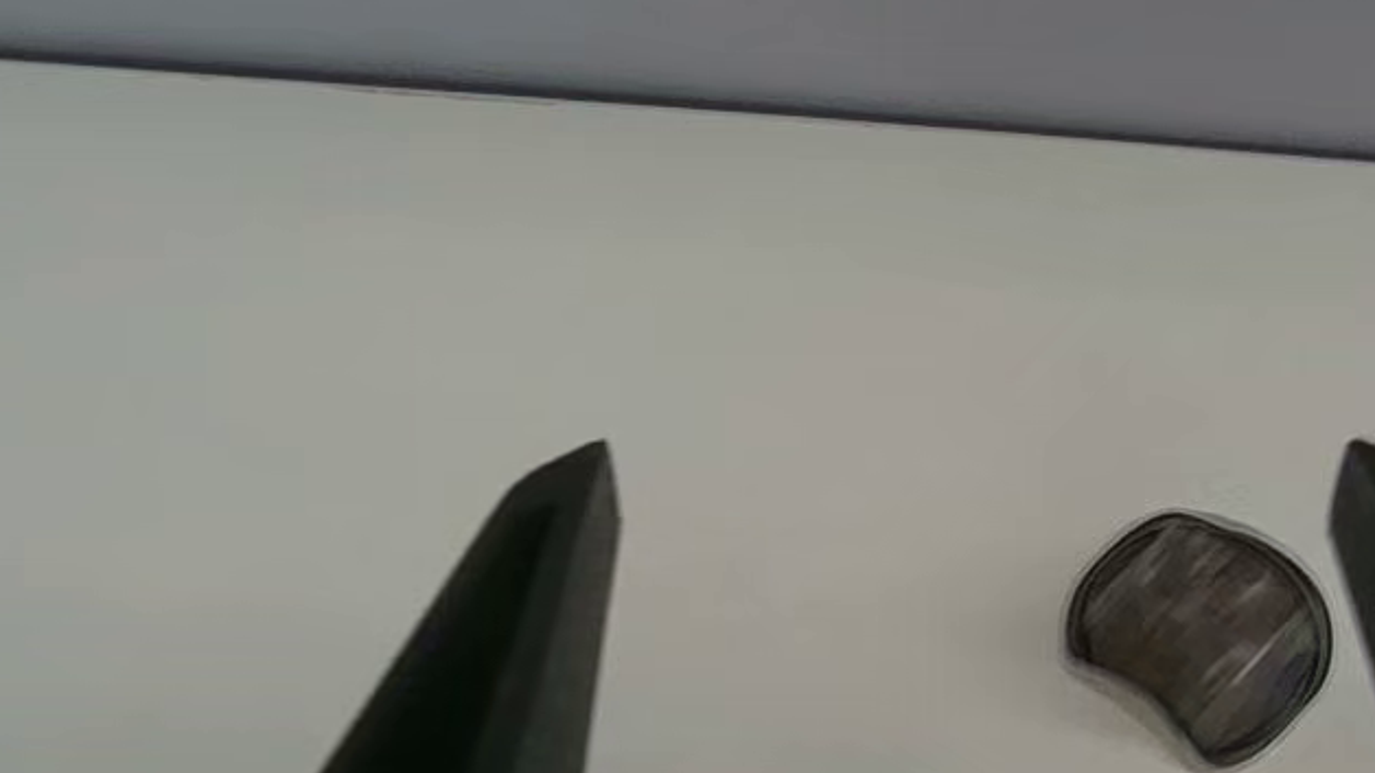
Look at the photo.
Operator: Planning a pinch grasp on the coffee capsule at 1198,636: how wide is it? In mm, please. Roughly is fine. Spell it out.
Robot: thirty-two millimetres
Operator: Tell me the distance from the viewpoint to the coffee capsule at 1198,636. In mm, please. Roughly is fine. Spell it out.
Robot: one hundred seventy-six millimetres
